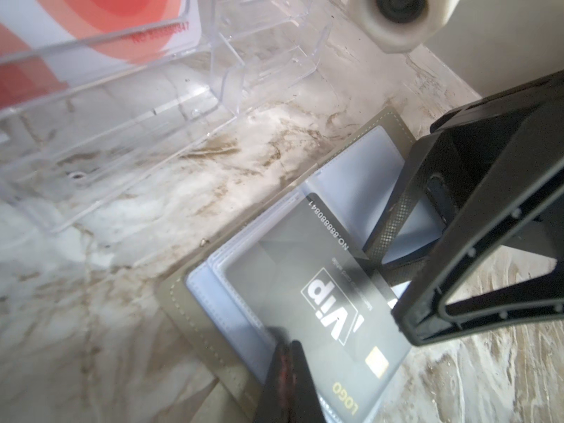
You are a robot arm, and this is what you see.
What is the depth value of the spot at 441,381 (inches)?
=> It's roughly 5 in from the lens.
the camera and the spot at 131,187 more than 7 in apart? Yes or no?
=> No.
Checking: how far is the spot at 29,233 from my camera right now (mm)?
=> Approximately 82 mm.
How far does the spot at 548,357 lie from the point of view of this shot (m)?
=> That's 0.19 m.
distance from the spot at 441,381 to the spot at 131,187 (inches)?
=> I get 8 in.
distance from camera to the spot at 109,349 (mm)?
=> It's about 80 mm away.
